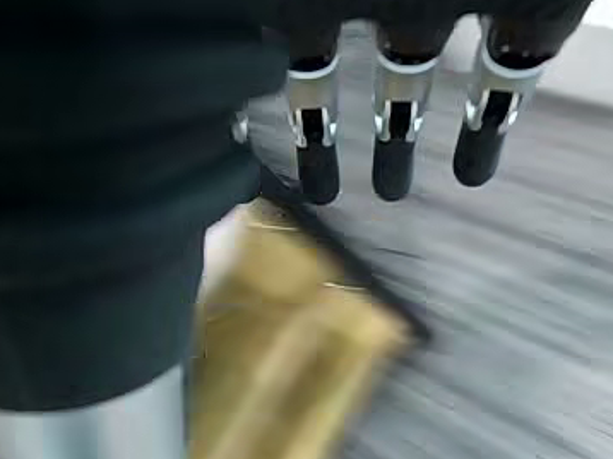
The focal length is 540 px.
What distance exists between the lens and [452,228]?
2.284ft

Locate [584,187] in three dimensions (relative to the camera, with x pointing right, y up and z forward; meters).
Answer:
(0.327, 0.047, 0.661)

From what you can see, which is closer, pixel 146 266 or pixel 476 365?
pixel 146 266

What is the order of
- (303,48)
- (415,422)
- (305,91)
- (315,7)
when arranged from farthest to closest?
(415,422) > (305,91) > (303,48) > (315,7)

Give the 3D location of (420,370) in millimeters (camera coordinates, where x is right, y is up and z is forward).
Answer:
(137, -170, 637)

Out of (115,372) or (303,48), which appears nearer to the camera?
(115,372)

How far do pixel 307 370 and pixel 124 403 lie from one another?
1.768ft

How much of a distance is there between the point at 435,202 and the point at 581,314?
220 mm

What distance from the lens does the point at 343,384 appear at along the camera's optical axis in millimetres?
577

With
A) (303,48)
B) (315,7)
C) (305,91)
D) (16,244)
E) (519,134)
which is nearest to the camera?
(16,244)

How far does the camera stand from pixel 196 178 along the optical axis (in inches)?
2.16

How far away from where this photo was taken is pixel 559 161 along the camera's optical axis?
26.93 inches

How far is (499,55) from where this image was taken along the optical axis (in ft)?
0.434

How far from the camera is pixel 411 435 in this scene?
608 mm

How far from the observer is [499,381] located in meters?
0.603

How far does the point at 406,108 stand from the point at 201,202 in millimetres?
127

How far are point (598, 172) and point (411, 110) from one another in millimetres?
582

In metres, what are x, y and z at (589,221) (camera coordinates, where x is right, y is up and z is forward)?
(0.327, 0.007, 0.644)

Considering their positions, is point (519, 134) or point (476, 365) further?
point (519, 134)

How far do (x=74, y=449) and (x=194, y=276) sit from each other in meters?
0.023

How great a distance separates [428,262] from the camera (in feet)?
2.262

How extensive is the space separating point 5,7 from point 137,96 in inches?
0.42

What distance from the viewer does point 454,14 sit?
0.070 meters
